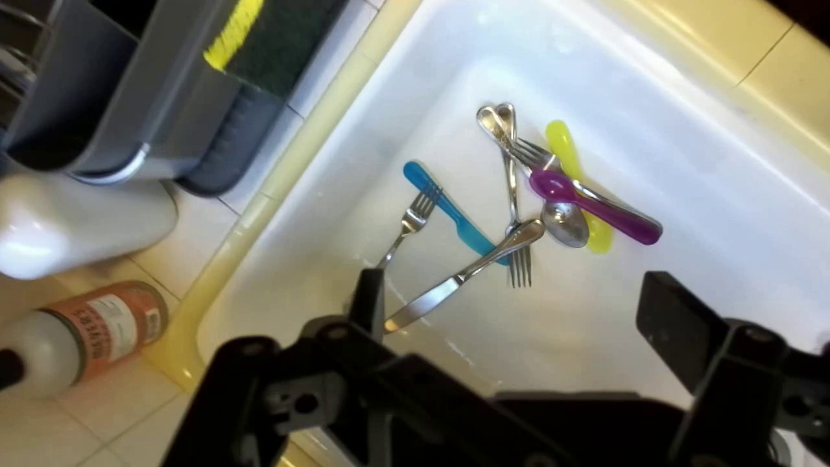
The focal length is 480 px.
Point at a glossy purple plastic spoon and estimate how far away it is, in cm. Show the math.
Location: (600, 207)
Endpoints: (530, 176), (660, 234)
Size in pixels = √((660 − 530)² + (234 − 176)²) = 142 px
True size ≈ 15.6 cm
Depth = focal length × true size ÷ size in pixels = 480 × 15.6 ÷ 142 = 52.7 cm
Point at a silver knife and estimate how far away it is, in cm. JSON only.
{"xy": [457, 283], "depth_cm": 58.4}
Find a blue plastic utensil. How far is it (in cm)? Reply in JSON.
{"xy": [470, 234], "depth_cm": 57.4}
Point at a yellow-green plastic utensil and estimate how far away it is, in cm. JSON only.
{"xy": [564, 146], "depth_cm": 53.4}
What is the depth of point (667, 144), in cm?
45.0
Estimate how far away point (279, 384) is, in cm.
10.7
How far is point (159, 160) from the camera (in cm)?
33.7
